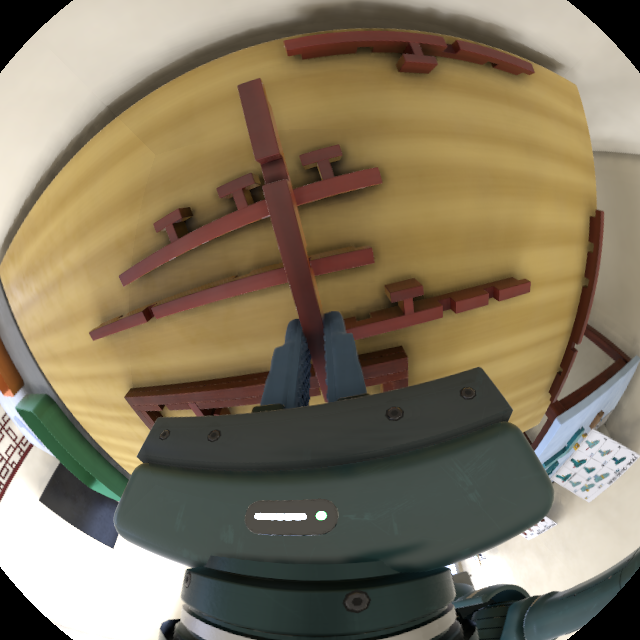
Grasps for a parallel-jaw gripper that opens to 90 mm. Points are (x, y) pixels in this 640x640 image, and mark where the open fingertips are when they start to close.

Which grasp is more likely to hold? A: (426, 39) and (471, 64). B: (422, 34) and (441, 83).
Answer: B

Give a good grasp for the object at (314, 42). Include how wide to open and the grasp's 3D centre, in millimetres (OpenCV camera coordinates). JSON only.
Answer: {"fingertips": [[429, 30], [445, 71]], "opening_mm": 49, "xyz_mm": [99, -226, 93]}

